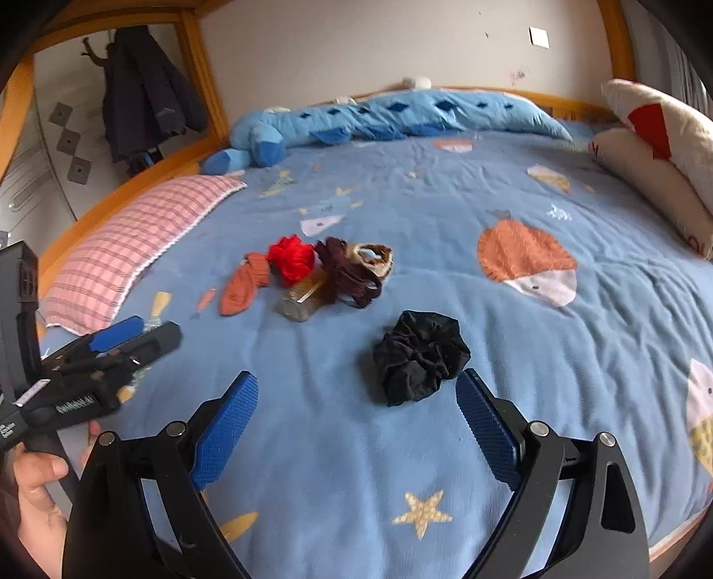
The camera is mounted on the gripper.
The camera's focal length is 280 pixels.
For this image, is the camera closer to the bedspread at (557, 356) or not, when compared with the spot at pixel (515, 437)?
No.
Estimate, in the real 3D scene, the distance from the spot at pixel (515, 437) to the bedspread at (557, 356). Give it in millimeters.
About 174 millimeters.
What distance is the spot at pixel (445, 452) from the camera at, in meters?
Maybe 0.165 meters.
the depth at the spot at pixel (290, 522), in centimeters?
14.4 centimeters.
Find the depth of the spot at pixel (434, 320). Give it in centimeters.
Estimated at 22.2 centimeters.
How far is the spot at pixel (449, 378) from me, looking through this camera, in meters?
Estimated at 0.195 meters.
